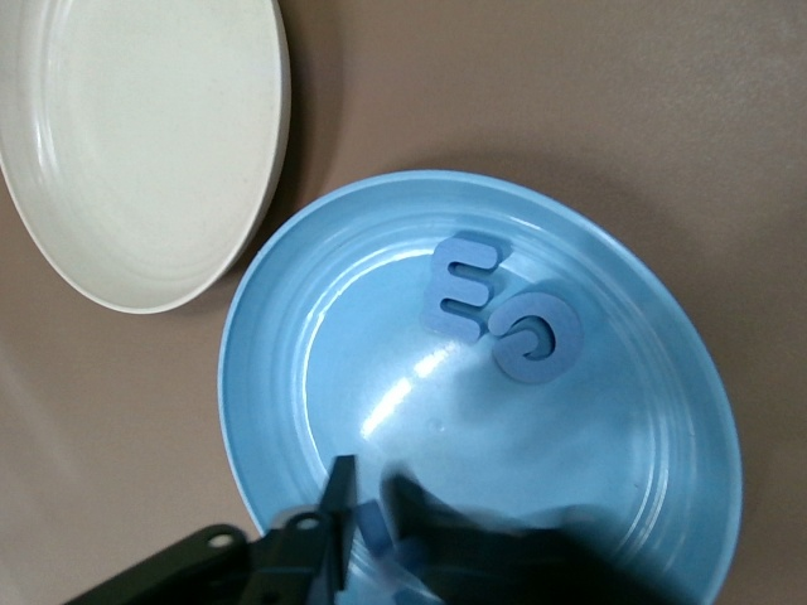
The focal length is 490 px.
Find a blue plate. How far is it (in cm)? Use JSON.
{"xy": [334, 368], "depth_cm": 21.1}
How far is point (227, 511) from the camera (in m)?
0.27
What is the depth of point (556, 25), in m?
0.16
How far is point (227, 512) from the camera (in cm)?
26.8
